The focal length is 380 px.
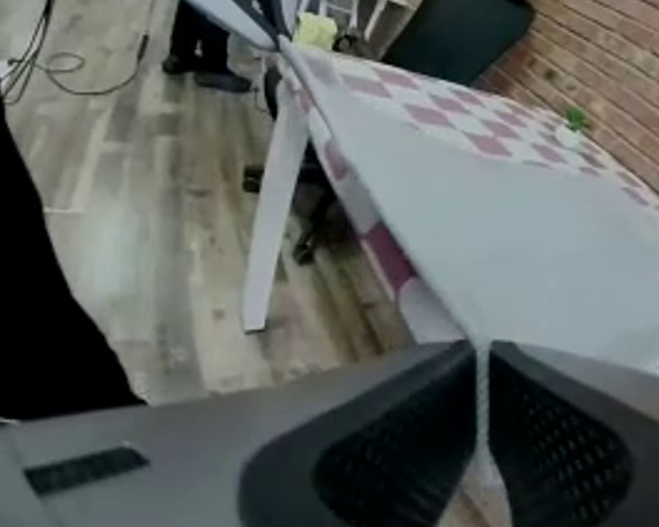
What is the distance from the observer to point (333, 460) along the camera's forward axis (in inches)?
2.80

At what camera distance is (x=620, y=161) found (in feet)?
2.462

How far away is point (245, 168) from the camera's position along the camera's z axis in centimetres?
155.0

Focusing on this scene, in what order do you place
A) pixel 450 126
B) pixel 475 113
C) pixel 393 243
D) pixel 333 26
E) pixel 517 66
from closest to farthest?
pixel 393 243 → pixel 450 126 → pixel 475 113 → pixel 517 66 → pixel 333 26

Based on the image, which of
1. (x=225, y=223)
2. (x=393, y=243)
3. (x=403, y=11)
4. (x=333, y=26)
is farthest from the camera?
(x=403, y=11)

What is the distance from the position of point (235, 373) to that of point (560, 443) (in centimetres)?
107.6

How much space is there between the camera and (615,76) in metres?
0.714

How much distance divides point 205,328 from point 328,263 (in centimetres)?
47.5

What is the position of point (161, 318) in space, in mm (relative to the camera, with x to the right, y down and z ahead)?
(-462, 157, 1113)

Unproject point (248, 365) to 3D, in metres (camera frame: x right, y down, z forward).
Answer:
(-0.222, 0.274, 1.101)

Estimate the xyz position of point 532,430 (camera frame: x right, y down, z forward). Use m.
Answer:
(0.045, 0.044, 0.083)

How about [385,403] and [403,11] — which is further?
[403,11]

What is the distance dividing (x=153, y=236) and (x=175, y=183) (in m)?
0.262

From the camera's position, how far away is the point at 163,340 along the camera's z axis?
3.539ft

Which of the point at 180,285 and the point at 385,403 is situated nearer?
the point at 385,403

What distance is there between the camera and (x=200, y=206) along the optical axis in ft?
4.617

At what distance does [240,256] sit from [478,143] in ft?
3.141

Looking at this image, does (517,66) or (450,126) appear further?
(517,66)

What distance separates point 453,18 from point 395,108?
2.803ft

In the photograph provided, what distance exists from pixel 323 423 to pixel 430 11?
1.458 meters

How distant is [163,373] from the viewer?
3.375ft

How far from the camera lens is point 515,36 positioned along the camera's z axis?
0.899 m

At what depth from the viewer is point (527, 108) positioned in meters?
0.819
